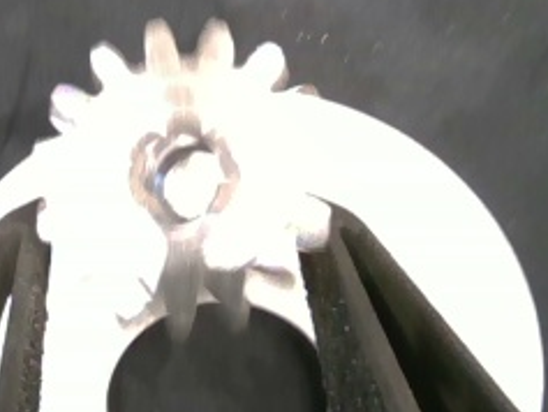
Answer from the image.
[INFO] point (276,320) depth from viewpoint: 17 cm.
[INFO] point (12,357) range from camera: 8 cm.
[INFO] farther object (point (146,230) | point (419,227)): Point (419,227).
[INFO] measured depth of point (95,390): 16 cm.
